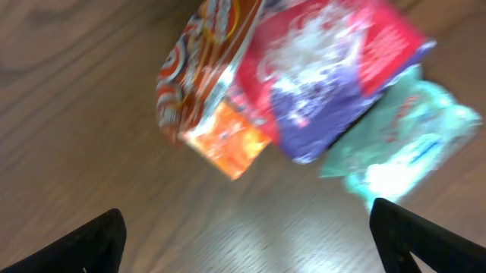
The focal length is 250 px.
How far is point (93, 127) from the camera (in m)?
0.256
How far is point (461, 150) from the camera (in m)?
0.240
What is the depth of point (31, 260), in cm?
6.2
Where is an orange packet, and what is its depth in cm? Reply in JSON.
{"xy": [231, 142], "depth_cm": 22.1}
